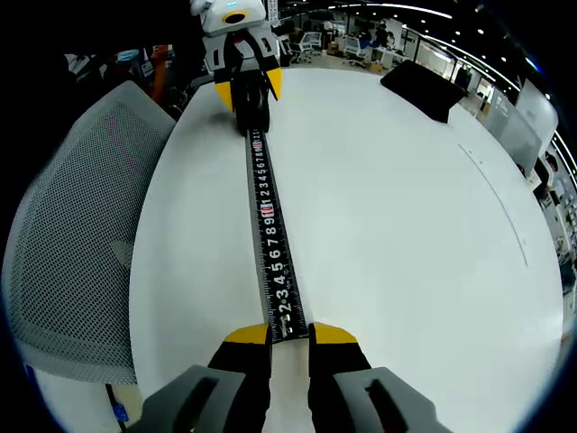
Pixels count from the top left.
[request] Is the case at pixel (252, 110) nearer the camera than the blade at pixel (270, 230), or is it the reverse?
[reply] The blade
[request] If I'm looking through this camera, how far away is the spot at (332, 142)? A rough figure will do. Don't use digits.
[reply] Two hundred twenty-eight millimetres
[request] Need to know the nearer one: the spot at (197, 363) or the spot at (407, 267).
[reply] The spot at (197, 363)
[request] Camera distance of the spot at (192, 350)? A rough figure will do. Don't use digits.
[reply] One hundred sixteen millimetres
[request] Camera distance of the spot at (222, 336)? A rough figure will do. Don't use digits.
[reply] One hundred twenty-four millimetres
[request] How far is the spot at (410, 334) from where the picture was taken? A rough figure will do. Don't use digits.
[reply] One hundred nineteen millimetres
[request] Camera distance of the spot at (213, 291)? A rough figure will do. Don't use digits.
[reply] One hundred forty-one millimetres
